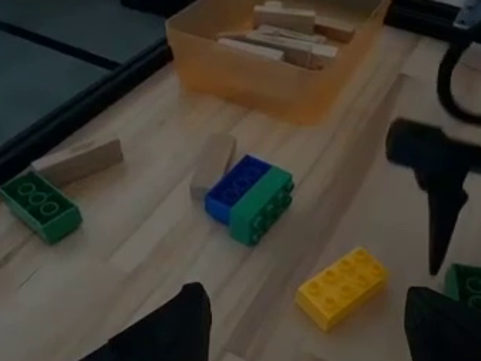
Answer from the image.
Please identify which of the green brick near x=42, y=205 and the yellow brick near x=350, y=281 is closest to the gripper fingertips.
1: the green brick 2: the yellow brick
2
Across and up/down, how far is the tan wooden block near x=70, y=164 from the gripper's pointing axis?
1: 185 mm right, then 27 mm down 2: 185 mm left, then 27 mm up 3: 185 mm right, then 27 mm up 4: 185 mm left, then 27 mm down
4
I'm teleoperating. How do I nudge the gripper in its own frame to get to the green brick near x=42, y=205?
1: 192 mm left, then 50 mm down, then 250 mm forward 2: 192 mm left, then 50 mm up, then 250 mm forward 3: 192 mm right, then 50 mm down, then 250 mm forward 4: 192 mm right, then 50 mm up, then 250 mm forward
1
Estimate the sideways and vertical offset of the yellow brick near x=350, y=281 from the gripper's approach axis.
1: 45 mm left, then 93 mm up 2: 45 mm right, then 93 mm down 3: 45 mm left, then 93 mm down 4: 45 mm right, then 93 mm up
2
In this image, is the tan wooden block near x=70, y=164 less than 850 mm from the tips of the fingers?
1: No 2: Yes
2
